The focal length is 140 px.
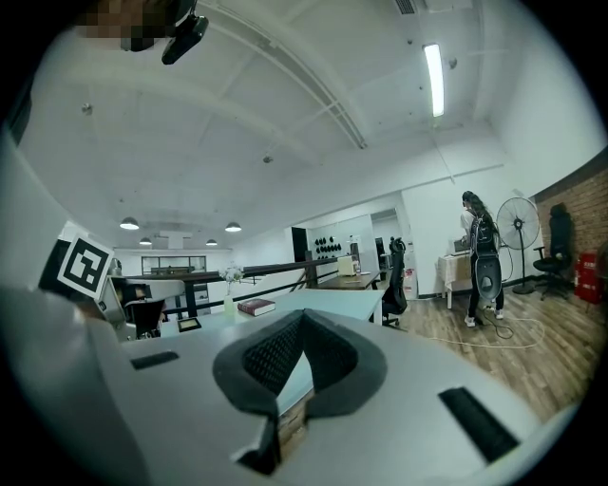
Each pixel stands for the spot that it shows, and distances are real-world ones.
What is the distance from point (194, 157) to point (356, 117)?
326.7cm

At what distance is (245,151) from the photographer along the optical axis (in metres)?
2.639

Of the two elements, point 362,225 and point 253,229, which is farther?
point 253,229

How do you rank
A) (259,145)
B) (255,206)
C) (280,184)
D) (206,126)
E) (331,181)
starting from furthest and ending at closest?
1. (255,206)
2. (280,184)
3. (331,181)
4. (259,145)
5. (206,126)

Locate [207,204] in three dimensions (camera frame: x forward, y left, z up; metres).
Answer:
(4.228, 3.259, 1.227)

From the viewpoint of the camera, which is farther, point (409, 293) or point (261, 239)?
point (261, 239)

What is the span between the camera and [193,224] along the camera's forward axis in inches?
190.82

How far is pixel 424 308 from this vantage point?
166.8cm

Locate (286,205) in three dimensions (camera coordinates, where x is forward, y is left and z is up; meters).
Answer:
(4.039, 0.516, 1.021)

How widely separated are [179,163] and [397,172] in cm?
457.9

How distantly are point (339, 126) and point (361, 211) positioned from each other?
2.569 meters

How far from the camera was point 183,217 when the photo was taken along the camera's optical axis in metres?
4.515

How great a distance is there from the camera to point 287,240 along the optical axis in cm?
445.2

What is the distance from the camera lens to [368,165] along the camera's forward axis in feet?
8.767

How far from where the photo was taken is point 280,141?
239.1cm

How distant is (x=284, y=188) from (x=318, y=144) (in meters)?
1.662

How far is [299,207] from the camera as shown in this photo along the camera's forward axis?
3.753 m
